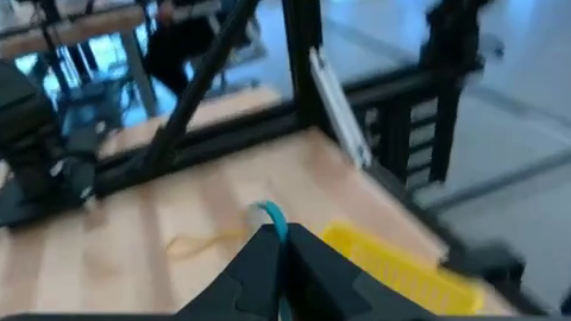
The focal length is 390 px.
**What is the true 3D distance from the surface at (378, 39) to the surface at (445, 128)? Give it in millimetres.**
About 2515 mm.

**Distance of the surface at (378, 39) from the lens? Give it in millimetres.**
About 2949 mm.

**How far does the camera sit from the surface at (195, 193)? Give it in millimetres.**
About 457 mm.

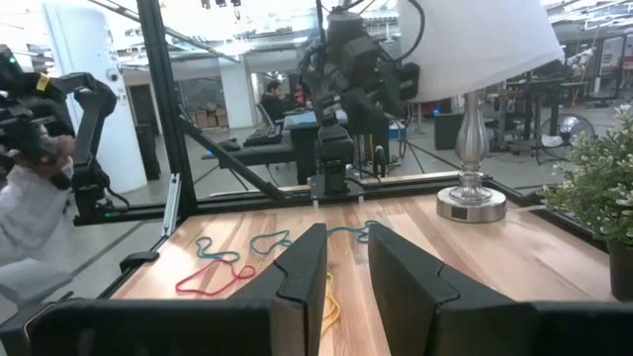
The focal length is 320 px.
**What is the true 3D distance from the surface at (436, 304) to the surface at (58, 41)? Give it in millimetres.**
About 4311 mm.

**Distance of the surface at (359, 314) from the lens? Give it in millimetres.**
About 383 mm.

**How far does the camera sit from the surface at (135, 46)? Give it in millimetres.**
About 4125 mm.

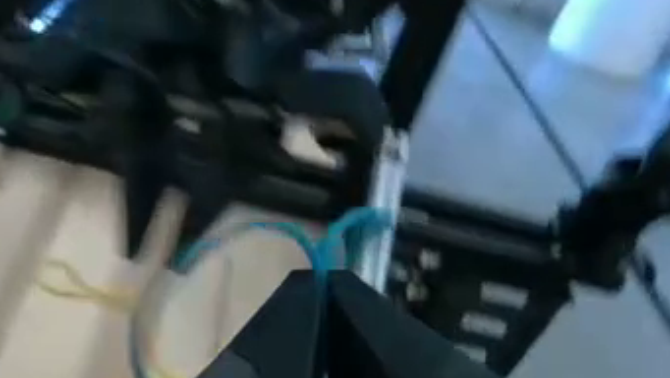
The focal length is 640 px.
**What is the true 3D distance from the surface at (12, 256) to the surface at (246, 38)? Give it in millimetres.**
About 260 mm.

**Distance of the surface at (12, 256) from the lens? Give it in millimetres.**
About 420 mm.

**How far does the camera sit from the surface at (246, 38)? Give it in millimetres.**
About 275 mm.

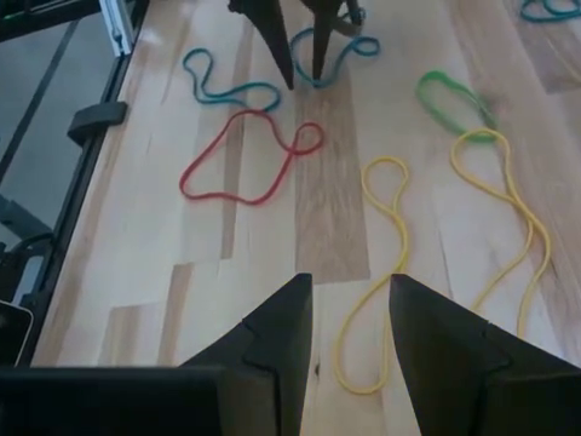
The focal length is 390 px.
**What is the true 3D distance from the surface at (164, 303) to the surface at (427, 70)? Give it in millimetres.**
About 256 mm.

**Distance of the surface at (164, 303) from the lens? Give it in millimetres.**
About 263 mm.

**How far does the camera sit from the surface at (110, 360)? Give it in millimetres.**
About 253 mm.

